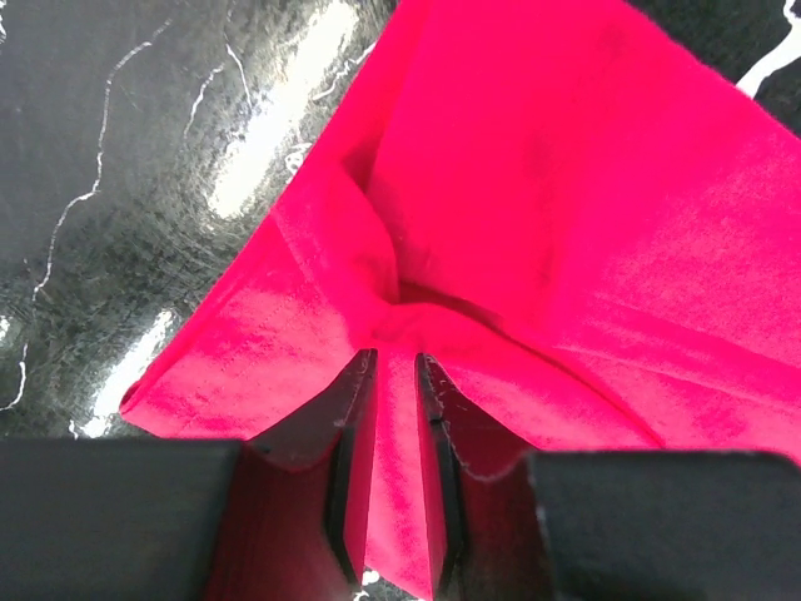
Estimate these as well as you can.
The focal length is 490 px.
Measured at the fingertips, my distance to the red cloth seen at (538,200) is 6.5 cm.
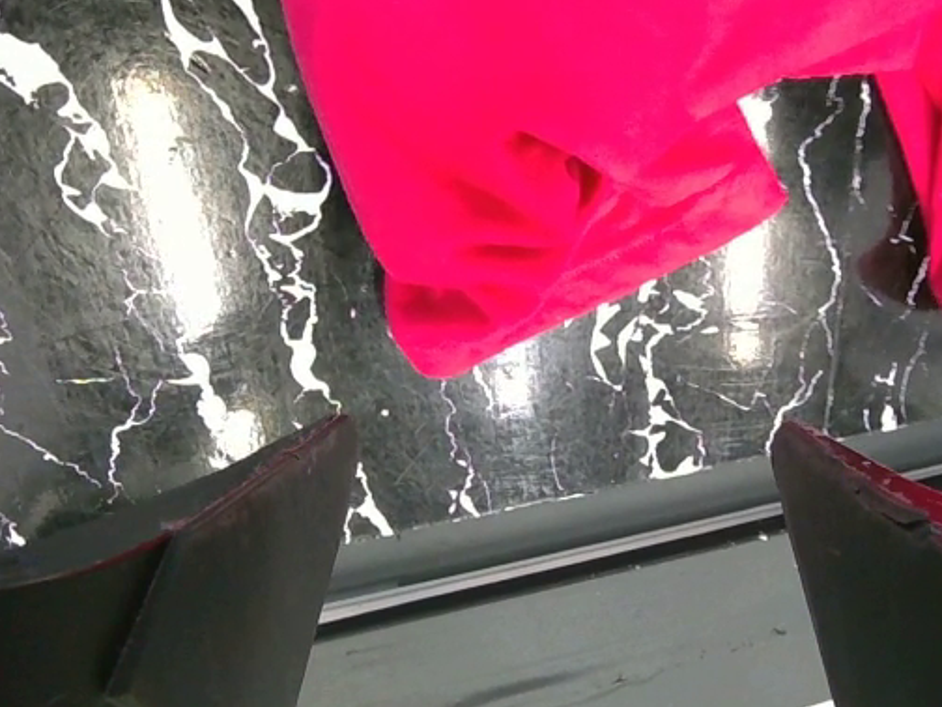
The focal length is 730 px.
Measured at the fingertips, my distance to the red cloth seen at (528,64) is 9.6 cm.
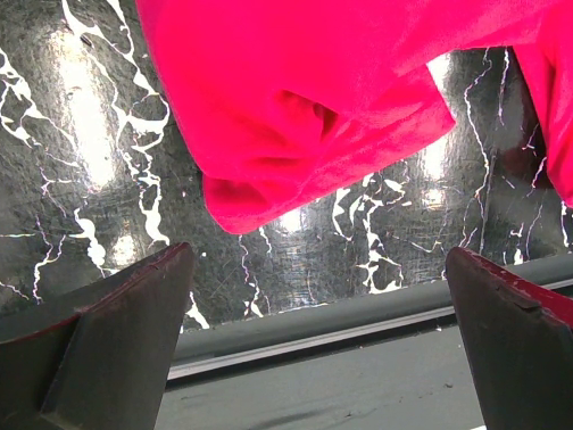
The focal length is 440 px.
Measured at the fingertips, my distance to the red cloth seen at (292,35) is 9.0 cm.
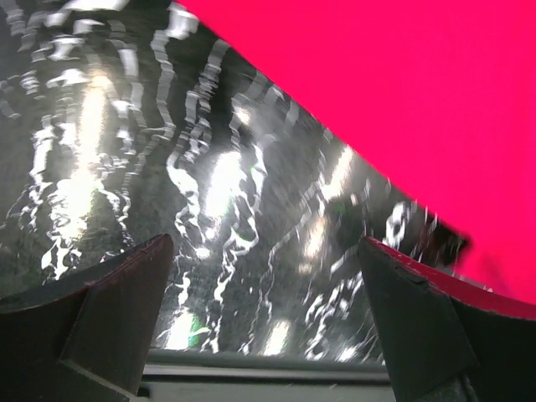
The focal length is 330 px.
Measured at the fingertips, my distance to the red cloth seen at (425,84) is 22.7 cm.
